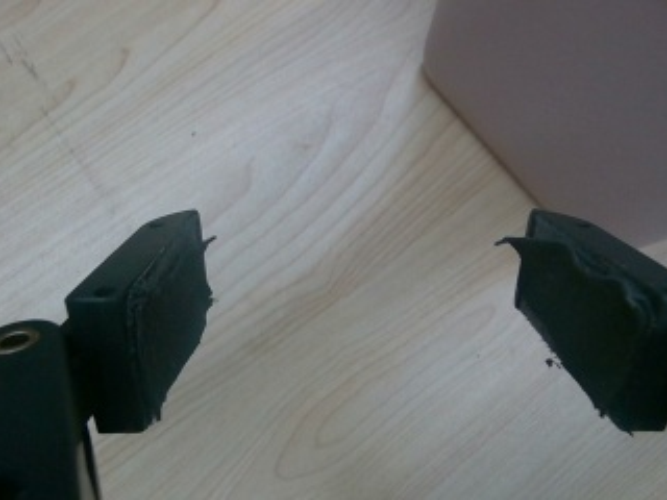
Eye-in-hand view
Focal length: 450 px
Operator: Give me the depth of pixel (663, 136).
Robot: 15.2 cm
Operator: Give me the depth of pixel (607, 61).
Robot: 15.3 cm
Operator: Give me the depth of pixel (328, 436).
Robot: 20.2 cm
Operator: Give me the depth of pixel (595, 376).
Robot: 8.1 cm
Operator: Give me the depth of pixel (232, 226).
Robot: 22.3 cm
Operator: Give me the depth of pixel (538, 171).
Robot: 21.6 cm
